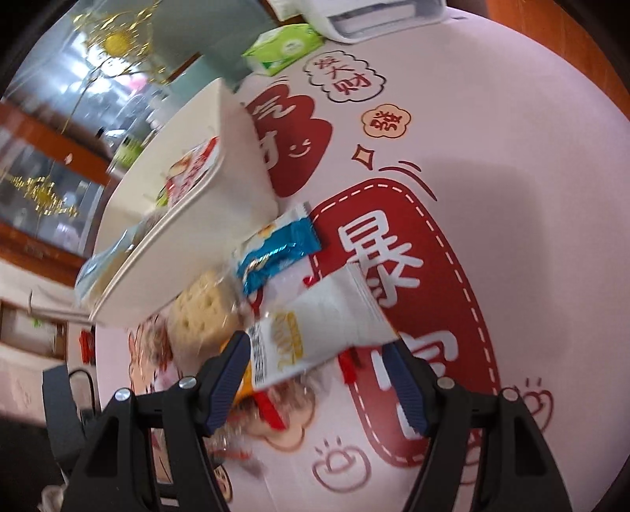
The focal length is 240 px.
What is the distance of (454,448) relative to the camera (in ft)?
0.15

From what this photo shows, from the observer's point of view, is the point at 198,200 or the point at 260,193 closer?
the point at 198,200

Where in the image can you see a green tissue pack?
(284, 47)

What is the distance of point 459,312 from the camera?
12.7 cm

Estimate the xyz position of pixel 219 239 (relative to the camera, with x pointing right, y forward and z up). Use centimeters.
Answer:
(-7.9, 18.7, 2.6)

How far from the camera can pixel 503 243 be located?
0.12 metres

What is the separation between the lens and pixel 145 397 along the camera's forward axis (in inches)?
2.60

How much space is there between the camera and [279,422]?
13.7 cm

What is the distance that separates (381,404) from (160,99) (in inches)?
24.23

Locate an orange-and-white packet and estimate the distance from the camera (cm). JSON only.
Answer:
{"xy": [315, 331], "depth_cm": 12.2}

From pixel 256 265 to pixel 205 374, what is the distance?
0.11 m

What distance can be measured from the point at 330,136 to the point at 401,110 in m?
0.08

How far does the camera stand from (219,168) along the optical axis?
13.2cm

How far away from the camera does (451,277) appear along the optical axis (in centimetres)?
13.5

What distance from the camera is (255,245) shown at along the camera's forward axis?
0.18 m

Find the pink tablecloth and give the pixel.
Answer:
(512, 130)

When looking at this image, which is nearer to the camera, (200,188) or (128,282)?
(200,188)

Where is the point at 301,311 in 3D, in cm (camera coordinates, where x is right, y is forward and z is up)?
(-0.8, 13.3, -2.2)

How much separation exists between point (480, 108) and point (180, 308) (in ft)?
1.13

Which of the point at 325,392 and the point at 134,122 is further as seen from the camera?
the point at 134,122
